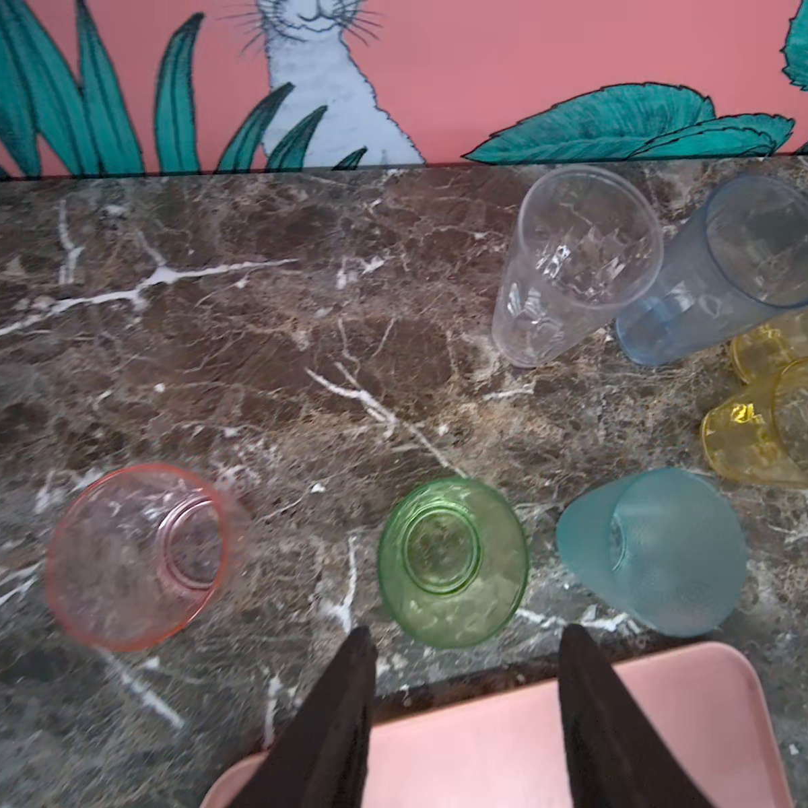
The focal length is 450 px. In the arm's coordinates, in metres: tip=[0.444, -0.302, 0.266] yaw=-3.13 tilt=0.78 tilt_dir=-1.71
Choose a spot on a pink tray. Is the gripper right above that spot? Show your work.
Pink tray: at (473, 753)
Going straight down, the gripper lands at: (416, 585)
Offset right in the image ≈ 0.045 m
Offset up in the image ≈ -0.105 m
Image right, in the arm's axes = (cos(yaw), sin(yaw)) = (cos(-3.13), sin(-3.13)) = (-1.000, -0.012)
Image up, in the arm's axes = (-sin(yaw), cos(yaw)) = (0.012, -1.000)
Move = offset right × image right + offset up × image up = 0.045 × (-1.000, -0.012) + (-0.105) × (0.012, -1.000) = (-0.046, 0.104) m
New position = tip + move = (0.444, -0.302) + (-0.046, 0.104) = (0.398, -0.198) m
Distance to move = √((-0.046)² + 0.104²) = 0.114 m
Lined up (within 0.02 m)? 0.114 ≥ 0.02, so no
